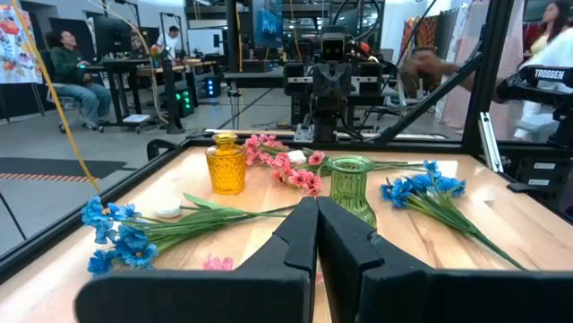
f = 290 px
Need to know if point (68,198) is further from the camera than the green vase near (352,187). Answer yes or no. Yes
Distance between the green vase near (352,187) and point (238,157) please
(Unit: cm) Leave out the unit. 27.8
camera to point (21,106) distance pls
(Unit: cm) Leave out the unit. 512.3
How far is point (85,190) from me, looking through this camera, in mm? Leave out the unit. 2620
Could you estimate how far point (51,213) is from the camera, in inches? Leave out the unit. 88.0
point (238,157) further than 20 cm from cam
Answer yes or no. Yes
